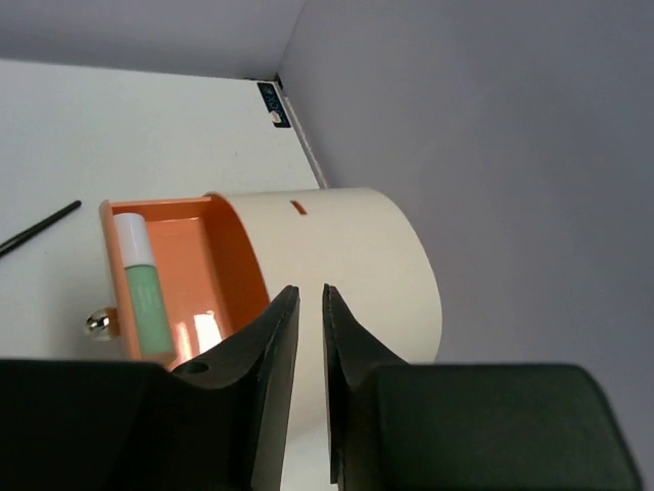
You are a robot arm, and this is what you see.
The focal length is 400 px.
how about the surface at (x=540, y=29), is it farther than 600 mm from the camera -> no
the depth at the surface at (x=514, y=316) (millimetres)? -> 460
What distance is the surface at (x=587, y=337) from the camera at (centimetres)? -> 39.7
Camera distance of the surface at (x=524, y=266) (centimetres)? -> 44.1
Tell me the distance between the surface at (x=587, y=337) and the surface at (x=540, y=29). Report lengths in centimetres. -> 31.1
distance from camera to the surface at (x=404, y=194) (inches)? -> 22.7
